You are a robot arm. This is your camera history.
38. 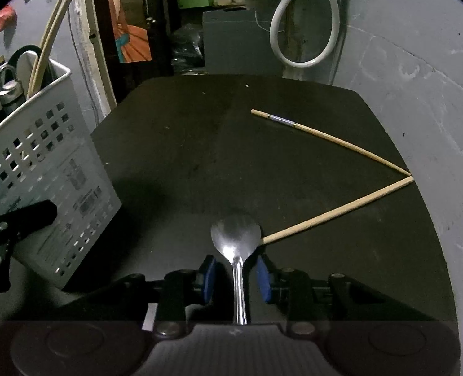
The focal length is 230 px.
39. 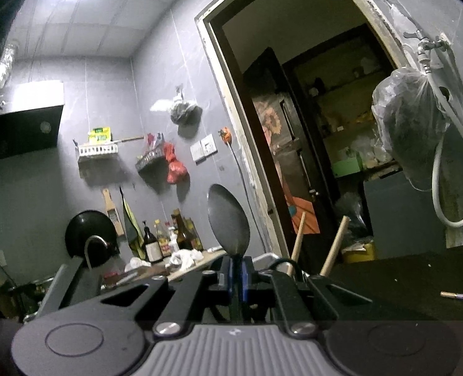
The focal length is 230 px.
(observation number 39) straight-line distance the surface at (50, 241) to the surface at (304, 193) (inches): 69
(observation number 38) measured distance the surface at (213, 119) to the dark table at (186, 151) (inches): 3
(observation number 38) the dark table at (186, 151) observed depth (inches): 11
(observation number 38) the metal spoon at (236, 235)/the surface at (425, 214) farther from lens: surface at (425, 214)
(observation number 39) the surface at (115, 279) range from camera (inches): 39
